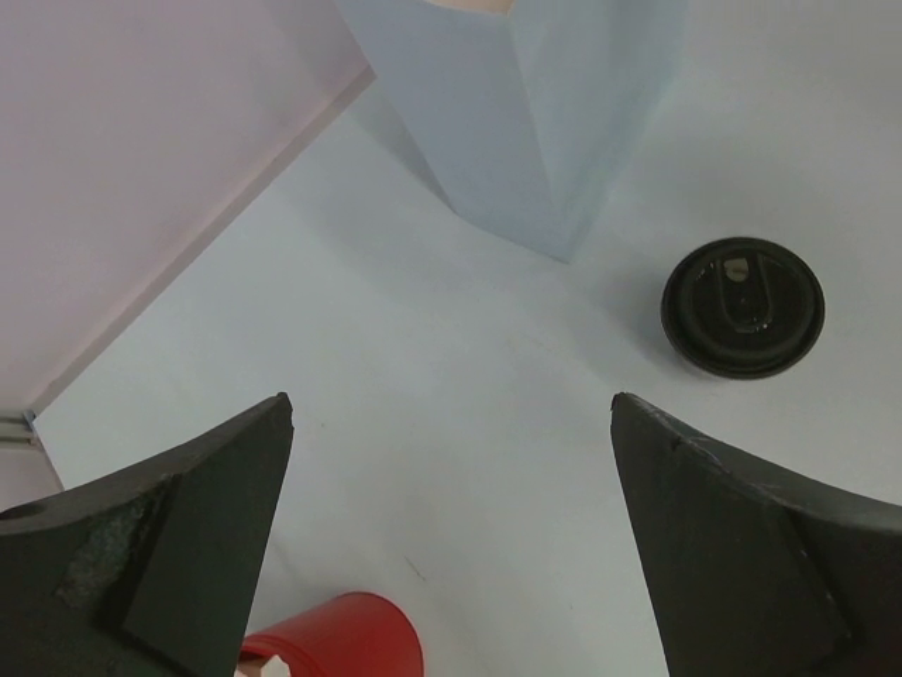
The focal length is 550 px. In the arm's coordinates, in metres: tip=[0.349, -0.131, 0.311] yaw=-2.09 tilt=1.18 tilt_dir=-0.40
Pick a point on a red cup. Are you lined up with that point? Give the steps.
Red cup: pixel (358, 635)
Going straight down, the gripper lands at: (566, 469)
Gap right in the picture ≈ -0.138 m
Gap up in the picture ≈ -0.109 m
Picture right, in the arm's axes = (cos(yaw), sin(yaw)) = (cos(-2.09), sin(-2.09)) = (-0.496, -0.868)
Picture up, in the arm's axes = (-sin(yaw), cos(yaw)) = (0.868, -0.496)
Move = gap right × picture right + gap up × picture up = -0.138 × (-0.496, -0.868) + (-0.109) × (0.868, -0.496) = (-0.026, 0.174) m
New position = tip + move = (0.349, -0.131) + (-0.026, 0.174) = (0.323, 0.043) m
Length of the move = √((-0.026)² + 0.174²) = 0.176 m
Lined up (within 0.02 m)? 0.176 ≥ 0.02, so no
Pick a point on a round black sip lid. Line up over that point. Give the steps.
Round black sip lid: pixel (743, 302)
Going straight down, the gripper lands at: (566, 469)
Gap right in the picture ≈ 0.120 m
Gap up in the picture ≈ 0.088 m
Picture right, in the arm's axes = (cos(yaw), sin(yaw)) = (cos(-2.09), sin(-2.09)) = (-0.496, -0.868)
Picture up, in the arm's axes = (-sin(yaw), cos(yaw)) = (0.868, -0.496)
Move = gap right × picture right + gap up × picture up = 0.120 × (-0.496, -0.868) + 0.088 × (0.868, -0.496) = (0.017, -0.148) m
New position = tip + move = (0.349, -0.131) + (0.017, -0.148) = (0.366, -0.279) m
Length of the move = √(0.017² + (-0.148)²) = 0.149 m
Already lined up (within 0.02 m)? 0.149 ≥ 0.02, so no
